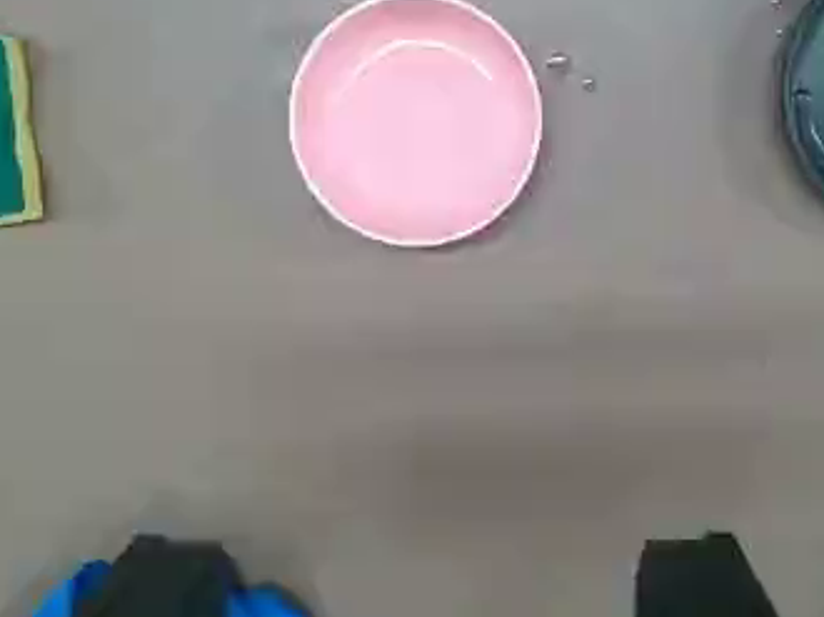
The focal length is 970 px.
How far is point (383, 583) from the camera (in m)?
0.60
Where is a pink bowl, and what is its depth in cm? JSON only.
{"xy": [418, 101], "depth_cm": 55.2}
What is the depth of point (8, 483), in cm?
59.6
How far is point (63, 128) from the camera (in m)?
0.57
